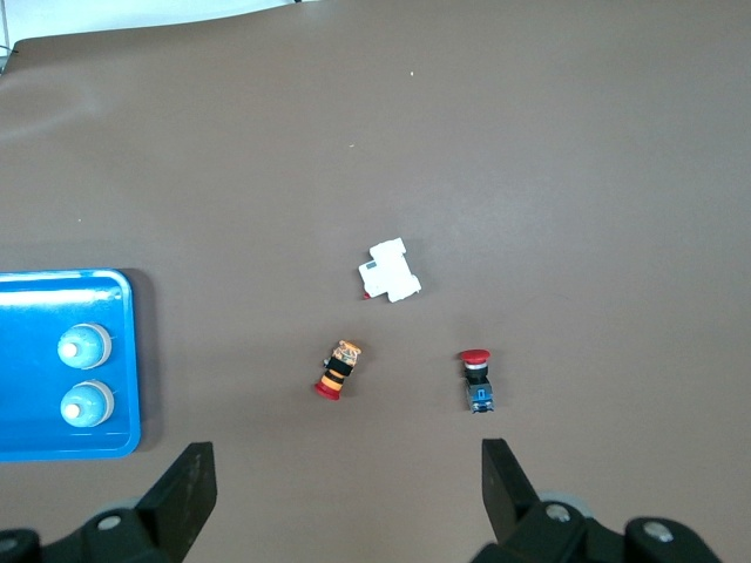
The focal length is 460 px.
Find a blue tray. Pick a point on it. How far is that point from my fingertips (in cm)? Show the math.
Where the fingertips would meet: at (348, 448), depth ≈ 16.4 cm
Blue tray: at (42, 304), depth ≈ 65.1 cm
Ahead = object depth - fingertip depth = 65.1 - 16.4 = 48.7 cm
Right of the fingertips ≈ -47.4 cm
Down from the fingertips ≈ -2.9 cm
Distance = sqrt(ahead^2 + right^2 + down^2) = sqrt(48.7^2 + (-47.4)^2 + (-2.9)^2) = 68.0 cm
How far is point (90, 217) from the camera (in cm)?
64.7
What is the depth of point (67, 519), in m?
0.67
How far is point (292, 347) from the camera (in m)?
0.64
